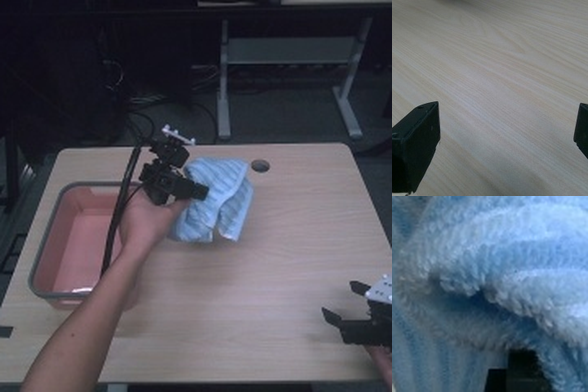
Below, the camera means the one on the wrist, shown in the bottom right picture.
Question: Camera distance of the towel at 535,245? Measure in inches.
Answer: about 3 in

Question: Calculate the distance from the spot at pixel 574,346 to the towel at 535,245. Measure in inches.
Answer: about 1 in

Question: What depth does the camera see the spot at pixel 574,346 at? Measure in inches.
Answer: about 3 in

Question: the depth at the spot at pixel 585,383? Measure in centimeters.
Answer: about 8 cm

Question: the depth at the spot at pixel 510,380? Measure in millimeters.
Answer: about 77 mm

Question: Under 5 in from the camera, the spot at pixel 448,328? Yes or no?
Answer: yes

